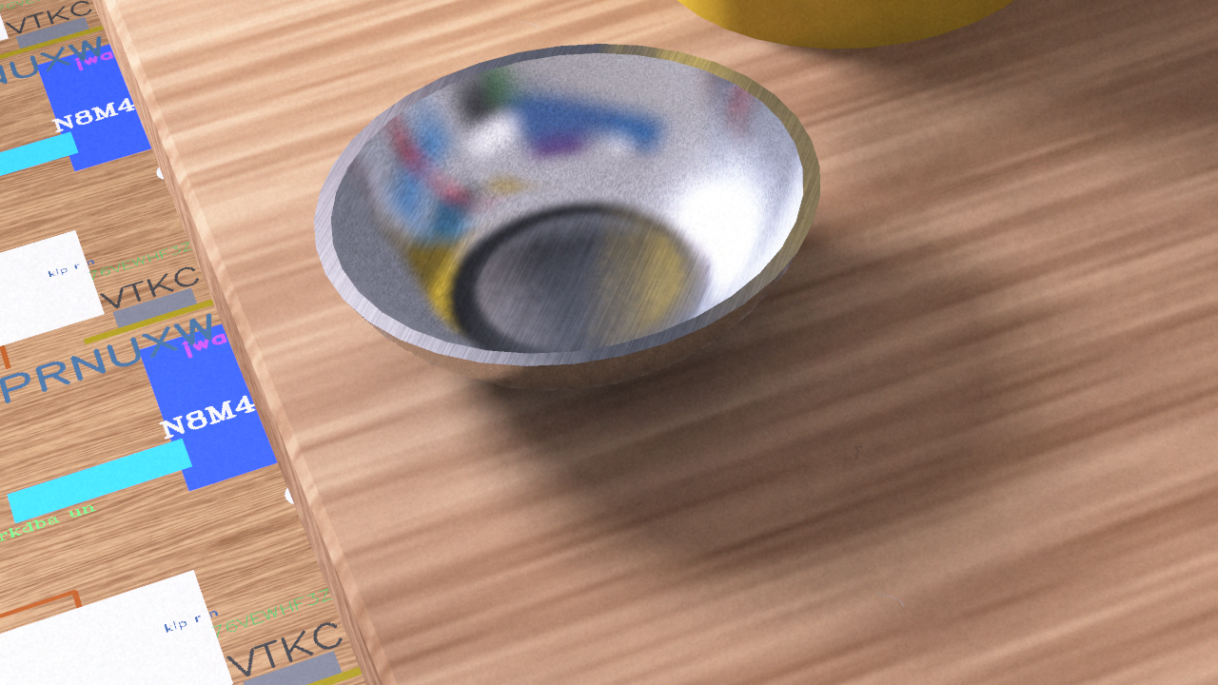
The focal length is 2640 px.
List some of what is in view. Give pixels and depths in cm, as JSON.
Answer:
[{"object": "bowl", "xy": [568, 213], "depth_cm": 48.9}]

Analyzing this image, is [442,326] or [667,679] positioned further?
[442,326]

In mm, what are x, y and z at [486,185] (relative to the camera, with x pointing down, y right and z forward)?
(-29, -23, 491)

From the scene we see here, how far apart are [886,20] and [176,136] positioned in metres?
0.143

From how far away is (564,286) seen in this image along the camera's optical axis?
0.473 meters

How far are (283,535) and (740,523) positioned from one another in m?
1.061

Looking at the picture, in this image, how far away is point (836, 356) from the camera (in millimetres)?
458

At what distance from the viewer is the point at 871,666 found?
0.405 metres

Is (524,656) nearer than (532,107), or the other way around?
(524,656)

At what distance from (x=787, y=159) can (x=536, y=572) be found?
91 millimetres

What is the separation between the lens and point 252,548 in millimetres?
1464

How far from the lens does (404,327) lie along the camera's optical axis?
1.438 feet

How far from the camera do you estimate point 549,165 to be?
49.4 cm

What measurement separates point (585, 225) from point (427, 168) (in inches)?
1.22

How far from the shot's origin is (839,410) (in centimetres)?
44.8

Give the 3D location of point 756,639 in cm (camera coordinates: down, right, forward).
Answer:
(4.6, 2.3, 41.2)

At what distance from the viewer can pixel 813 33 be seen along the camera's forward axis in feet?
1.719

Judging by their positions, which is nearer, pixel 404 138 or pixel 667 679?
pixel 667 679
